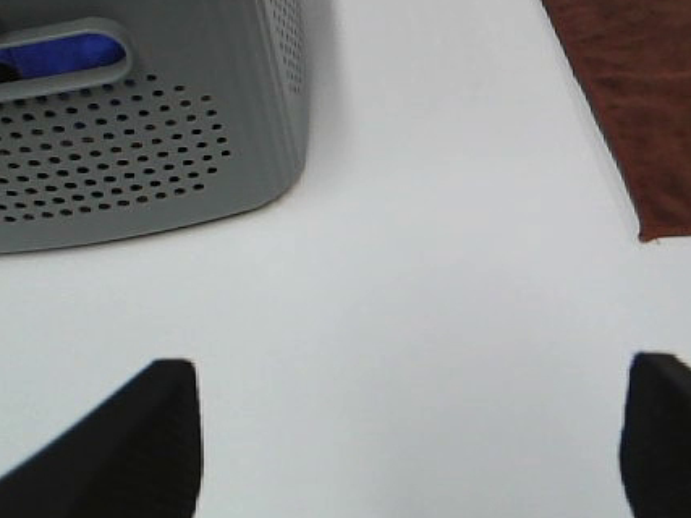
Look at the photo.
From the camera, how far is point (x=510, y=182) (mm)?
475mm

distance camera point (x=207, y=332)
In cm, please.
44cm

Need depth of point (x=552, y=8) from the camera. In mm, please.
568mm

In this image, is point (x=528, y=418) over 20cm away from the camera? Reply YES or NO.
YES

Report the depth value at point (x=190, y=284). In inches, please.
18in

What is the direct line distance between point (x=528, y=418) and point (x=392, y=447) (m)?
0.07m

